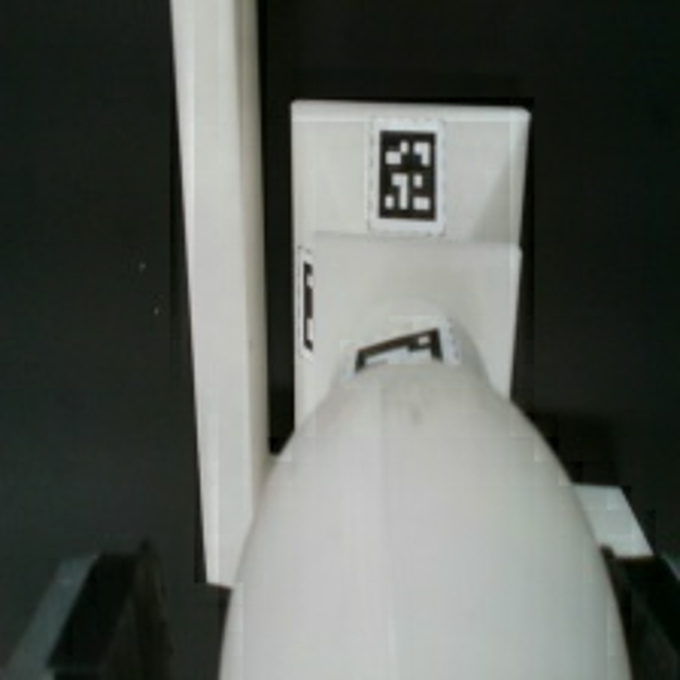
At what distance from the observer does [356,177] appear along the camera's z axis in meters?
0.171

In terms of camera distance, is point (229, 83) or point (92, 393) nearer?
point (229, 83)

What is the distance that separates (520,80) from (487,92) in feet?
0.039

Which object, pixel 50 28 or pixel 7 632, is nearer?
pixel 50 28

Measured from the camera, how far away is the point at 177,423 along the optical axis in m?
0.214

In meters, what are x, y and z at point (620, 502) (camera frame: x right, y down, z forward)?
(0.114, 0.039, 0.198)

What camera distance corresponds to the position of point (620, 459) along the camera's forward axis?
20.1cm

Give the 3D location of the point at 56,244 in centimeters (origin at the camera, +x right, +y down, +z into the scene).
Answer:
(-12.2, -2.1, 20.3)

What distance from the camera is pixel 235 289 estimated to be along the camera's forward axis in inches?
6.63

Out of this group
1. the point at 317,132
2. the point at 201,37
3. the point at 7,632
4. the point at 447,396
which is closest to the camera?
the point at 447,396

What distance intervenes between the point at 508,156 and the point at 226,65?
9.8 cm

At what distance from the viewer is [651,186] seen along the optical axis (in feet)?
0.590

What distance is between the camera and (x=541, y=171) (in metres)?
0.182

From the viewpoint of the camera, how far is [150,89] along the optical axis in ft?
0.616

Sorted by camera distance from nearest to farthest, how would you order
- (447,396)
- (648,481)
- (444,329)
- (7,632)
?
(447,396)
(444,329)
(648,481)
(7,632)

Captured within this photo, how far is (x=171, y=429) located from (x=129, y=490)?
2.9cm

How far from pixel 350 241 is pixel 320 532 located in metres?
0.070

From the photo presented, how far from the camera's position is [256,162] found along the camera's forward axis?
17.8cm

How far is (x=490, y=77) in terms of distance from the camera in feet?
0.580

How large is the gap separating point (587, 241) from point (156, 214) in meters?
0.171

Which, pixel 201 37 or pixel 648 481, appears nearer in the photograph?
pixel 201 37

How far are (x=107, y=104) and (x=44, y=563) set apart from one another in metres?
0.132

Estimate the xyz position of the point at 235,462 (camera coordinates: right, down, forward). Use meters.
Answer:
(-0.041, 0.027, 0.181)
